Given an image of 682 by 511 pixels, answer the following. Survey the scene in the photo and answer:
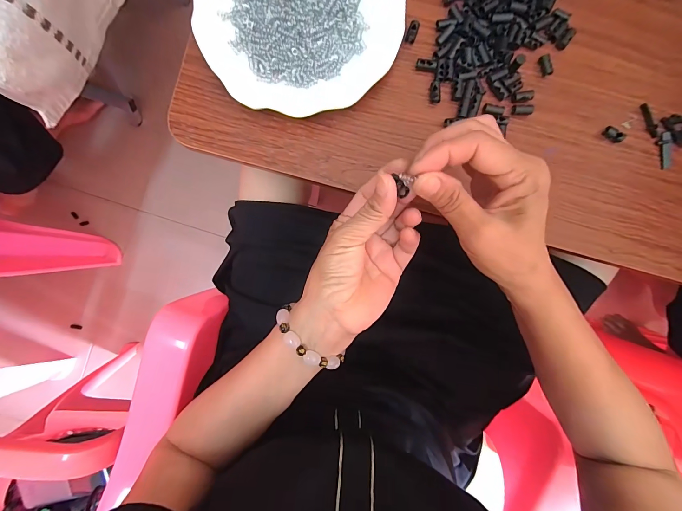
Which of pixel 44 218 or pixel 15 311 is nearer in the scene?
pixel 44 218

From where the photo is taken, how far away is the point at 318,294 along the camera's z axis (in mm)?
231

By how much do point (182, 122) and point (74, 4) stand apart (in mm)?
261

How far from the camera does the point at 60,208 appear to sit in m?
0.760

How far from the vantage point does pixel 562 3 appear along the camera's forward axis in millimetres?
312

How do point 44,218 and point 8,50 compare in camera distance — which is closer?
point 8,50

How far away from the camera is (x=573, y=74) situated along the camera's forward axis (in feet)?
1.028

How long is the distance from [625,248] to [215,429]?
1.387 ft

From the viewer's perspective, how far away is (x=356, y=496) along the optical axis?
0.218 meters

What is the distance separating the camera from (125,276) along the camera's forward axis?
79.5 cm

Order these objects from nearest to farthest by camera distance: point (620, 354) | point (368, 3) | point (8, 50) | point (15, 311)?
point (368, 3), point (8, 50), point (620, 354), point (15, 311)

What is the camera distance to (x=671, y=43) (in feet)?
1.053

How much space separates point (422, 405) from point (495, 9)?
0.437 metres

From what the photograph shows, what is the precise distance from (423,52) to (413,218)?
19.3cm

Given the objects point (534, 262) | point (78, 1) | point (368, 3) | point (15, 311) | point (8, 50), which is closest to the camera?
point (534, 262)

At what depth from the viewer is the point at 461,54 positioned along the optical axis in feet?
0.988

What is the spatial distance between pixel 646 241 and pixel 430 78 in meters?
0.266

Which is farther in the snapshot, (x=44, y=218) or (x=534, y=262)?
(x=44, y=218)

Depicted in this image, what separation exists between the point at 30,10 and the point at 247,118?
0.276 m

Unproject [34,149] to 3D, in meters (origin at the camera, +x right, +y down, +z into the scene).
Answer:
(-0.511, -0.177, 0.521)

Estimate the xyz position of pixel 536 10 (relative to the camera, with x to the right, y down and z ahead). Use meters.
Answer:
(0.186, -0.235, 0.305)

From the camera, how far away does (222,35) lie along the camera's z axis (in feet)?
0.941

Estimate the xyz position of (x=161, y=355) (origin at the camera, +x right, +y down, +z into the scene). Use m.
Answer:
(-0.184, 0.102, 0.322)
